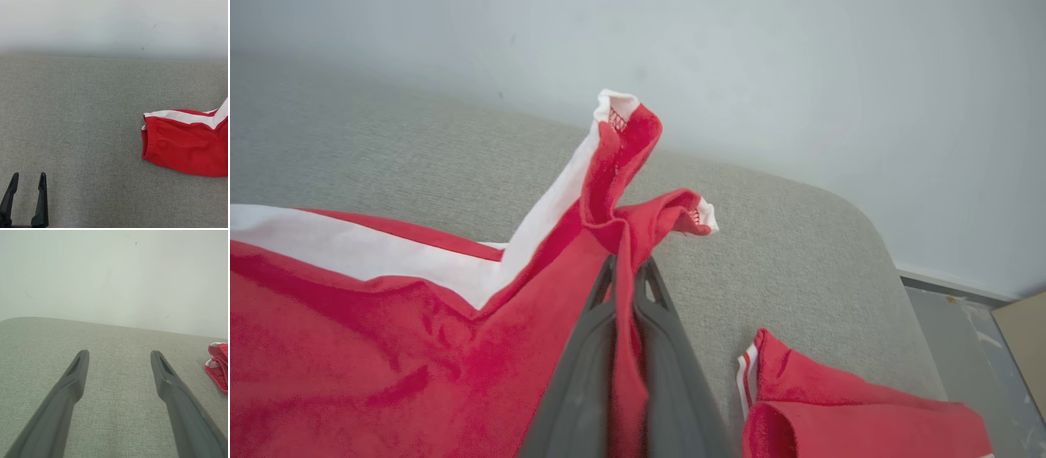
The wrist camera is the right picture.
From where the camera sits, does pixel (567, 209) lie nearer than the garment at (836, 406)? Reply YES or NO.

YES

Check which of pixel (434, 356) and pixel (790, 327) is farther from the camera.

pixel (790, 327)

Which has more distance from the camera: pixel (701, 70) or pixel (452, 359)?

pixel (701, 70)

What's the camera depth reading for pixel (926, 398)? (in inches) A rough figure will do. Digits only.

10

